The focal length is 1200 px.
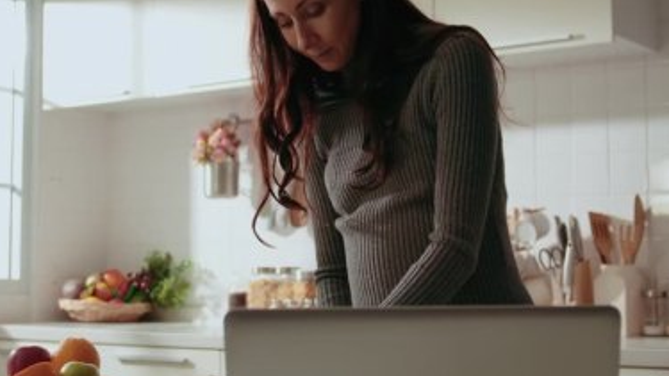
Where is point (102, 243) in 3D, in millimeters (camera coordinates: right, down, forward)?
(-902, 215, 4666)

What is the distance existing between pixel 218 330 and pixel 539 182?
1.07 m

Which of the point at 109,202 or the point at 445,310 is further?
the point at 109,202

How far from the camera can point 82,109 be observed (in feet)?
15.0

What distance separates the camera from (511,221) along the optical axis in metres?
3.50

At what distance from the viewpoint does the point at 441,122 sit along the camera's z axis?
63.4 inches

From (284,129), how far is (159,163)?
2.79m

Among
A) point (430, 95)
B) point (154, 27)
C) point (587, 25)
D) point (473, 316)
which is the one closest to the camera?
point (473, 316)

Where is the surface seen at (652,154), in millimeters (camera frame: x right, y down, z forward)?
(892, -95, 3397)

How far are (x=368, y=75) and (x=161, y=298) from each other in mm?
2731

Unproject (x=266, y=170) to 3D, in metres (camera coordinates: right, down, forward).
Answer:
(-0.10, -0.03, 1.81)

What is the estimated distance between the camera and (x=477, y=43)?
64.6 inches

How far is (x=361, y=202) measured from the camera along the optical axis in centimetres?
177

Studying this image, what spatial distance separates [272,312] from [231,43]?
3.04m

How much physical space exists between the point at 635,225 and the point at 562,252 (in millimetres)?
214

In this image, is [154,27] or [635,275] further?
[154,27]

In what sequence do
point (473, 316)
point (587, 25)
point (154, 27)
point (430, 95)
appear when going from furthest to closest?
point (154, 27) > point (587, 25) > point (430, 95) > point (473, 316)

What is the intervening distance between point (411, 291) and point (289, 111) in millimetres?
398

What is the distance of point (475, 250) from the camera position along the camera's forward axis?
60.8 inches

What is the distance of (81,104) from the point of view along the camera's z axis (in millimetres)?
4342

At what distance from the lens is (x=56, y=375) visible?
1638 millimetres

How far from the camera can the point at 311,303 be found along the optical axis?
367 cm

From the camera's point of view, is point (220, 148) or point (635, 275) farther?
point (220, 148)
